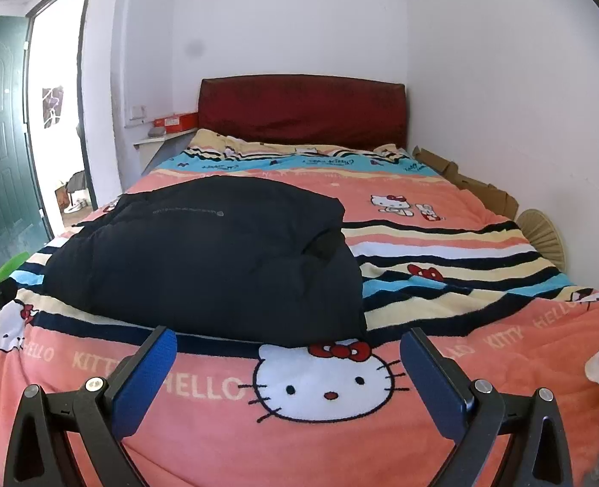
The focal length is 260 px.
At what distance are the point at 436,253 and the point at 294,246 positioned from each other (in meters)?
0.367

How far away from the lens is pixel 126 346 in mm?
270

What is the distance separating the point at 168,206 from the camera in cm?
37.4

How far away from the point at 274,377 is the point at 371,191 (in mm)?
843

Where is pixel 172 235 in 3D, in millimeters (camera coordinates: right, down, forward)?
(-168, -11, 323)

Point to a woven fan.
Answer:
(541,229)

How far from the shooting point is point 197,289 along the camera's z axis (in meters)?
0.298

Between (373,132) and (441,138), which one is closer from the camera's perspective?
(441,138)

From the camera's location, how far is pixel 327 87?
1557 mm

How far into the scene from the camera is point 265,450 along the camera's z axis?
0.597ft

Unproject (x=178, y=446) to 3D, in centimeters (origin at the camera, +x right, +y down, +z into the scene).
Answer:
(-11.1, 18.9, 17.3)

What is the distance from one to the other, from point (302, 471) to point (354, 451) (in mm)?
51

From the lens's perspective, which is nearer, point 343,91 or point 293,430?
point 293,430

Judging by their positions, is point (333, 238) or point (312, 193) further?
point (312, 193)

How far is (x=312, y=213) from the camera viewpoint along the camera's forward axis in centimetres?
44.9

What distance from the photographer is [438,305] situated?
36.4 centimetres

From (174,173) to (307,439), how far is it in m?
1.226

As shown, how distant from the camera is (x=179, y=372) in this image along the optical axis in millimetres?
253
